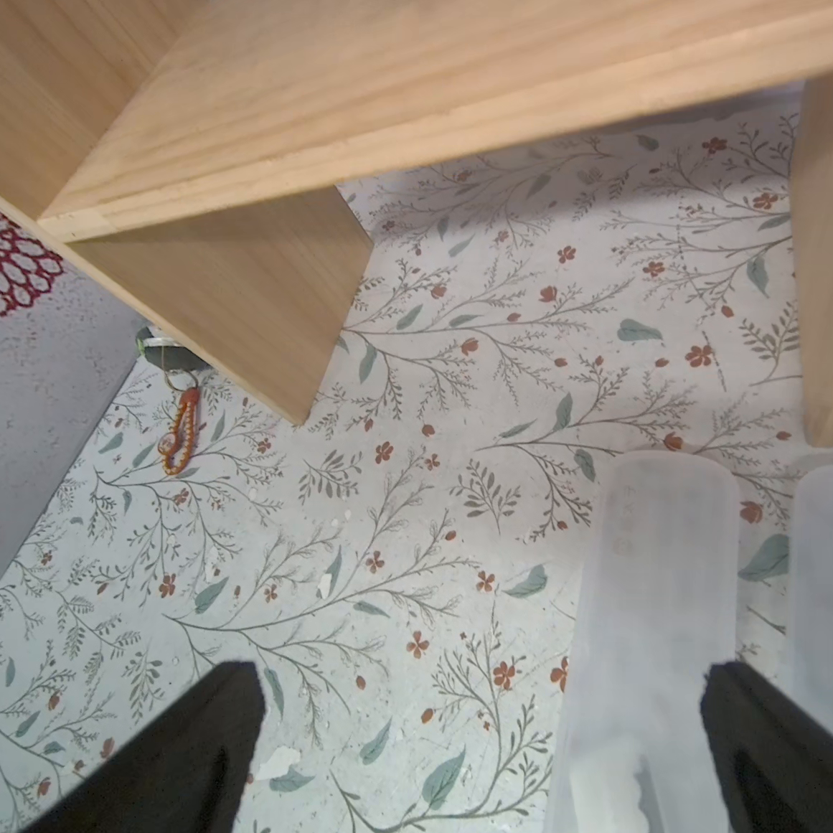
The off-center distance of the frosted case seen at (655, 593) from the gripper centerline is 9 cm to the right.
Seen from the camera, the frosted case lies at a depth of 26 cm.
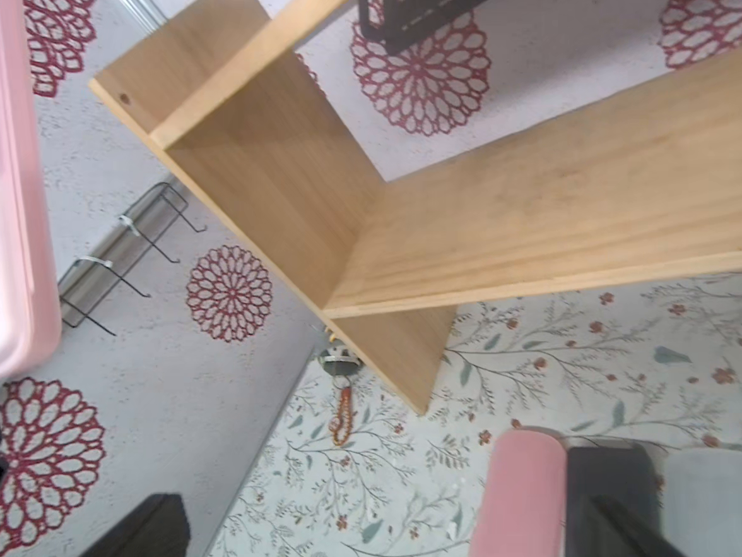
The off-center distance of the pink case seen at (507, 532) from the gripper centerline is 12 cm to the right.
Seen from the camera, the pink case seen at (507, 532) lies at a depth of 41 cm.
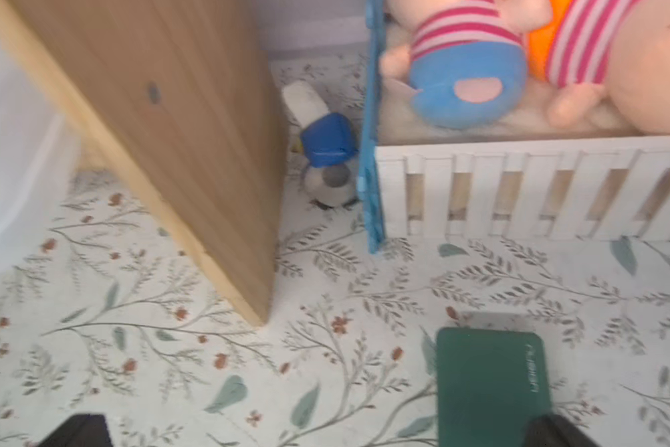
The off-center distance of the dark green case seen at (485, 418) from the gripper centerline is 10 cm to the right.
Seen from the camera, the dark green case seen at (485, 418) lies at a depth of 28 cm.
